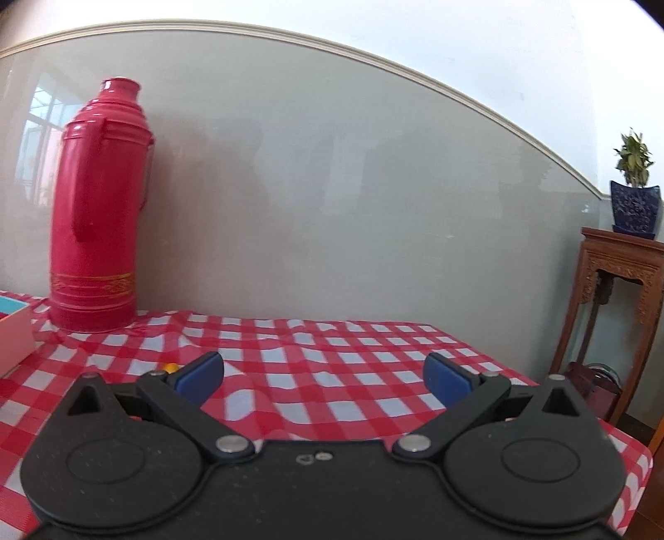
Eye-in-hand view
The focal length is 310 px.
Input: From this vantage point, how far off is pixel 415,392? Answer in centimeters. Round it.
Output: Around 35 cm.
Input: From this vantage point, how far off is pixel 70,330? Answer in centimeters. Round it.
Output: Around 32 cm.
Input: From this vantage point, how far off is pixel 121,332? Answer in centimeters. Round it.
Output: Around 36 cm.
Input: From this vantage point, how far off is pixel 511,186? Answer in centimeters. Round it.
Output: Around 70 cm.
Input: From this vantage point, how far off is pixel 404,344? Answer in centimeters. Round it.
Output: Around 52 cm.
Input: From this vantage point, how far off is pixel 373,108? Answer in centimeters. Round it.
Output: Around 56 cm.
